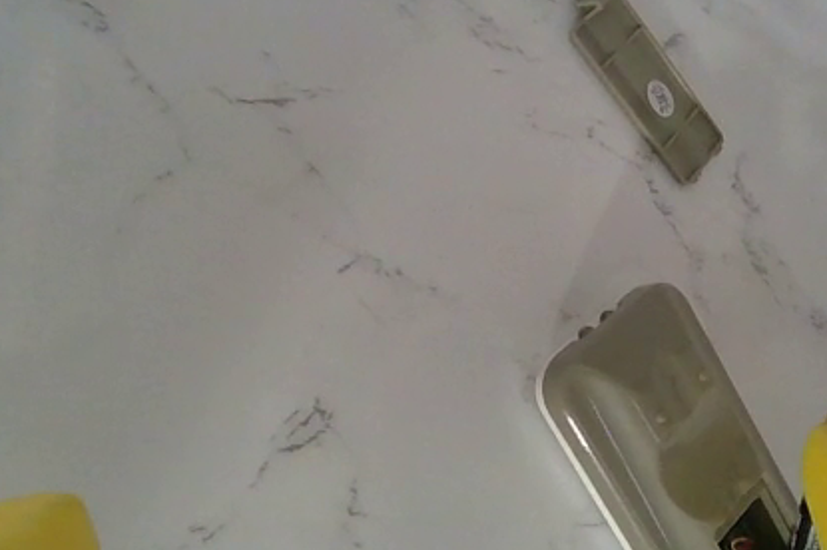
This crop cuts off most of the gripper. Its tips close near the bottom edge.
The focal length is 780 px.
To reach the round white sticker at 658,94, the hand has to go right.
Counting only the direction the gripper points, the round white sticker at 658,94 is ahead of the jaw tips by 156 mm.
